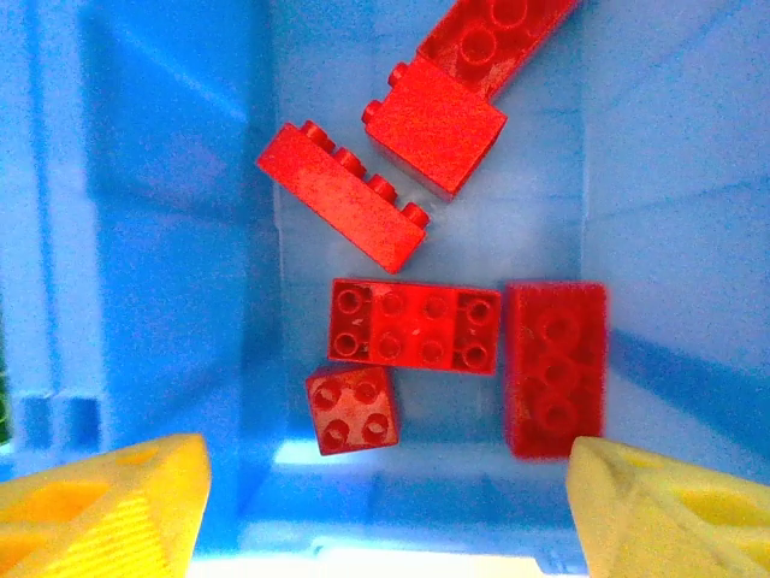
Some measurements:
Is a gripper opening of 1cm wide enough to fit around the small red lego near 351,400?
No
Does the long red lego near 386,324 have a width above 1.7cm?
Yes
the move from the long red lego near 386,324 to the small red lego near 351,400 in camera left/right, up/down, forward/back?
Left by 1.3cm, down by 2.9cm, forward by 0.7cm
